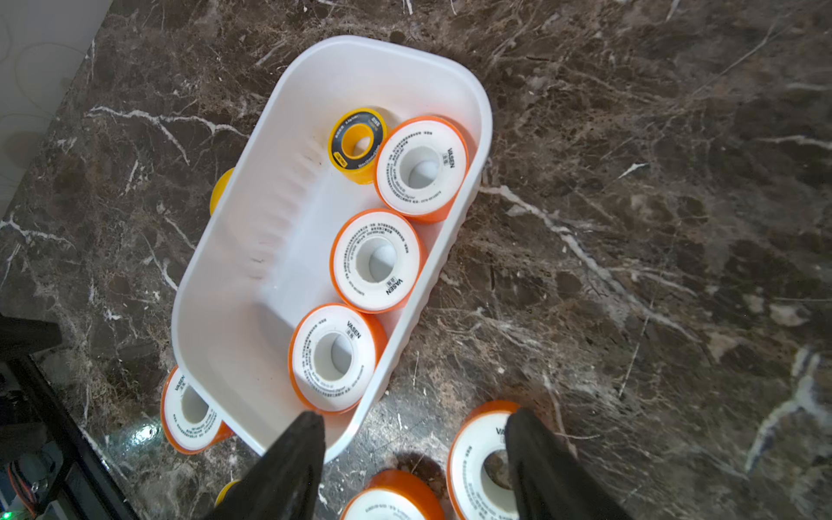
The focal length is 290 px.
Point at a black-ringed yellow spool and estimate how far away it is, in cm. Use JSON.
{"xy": [359, 132], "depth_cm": 23.8}
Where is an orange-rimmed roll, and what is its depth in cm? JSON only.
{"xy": [397, 495], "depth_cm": 18.4}
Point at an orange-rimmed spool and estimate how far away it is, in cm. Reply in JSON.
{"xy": [195, 428], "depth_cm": 23.9}
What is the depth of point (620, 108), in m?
0.204
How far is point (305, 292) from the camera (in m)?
0.250
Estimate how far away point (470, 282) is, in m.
0.215
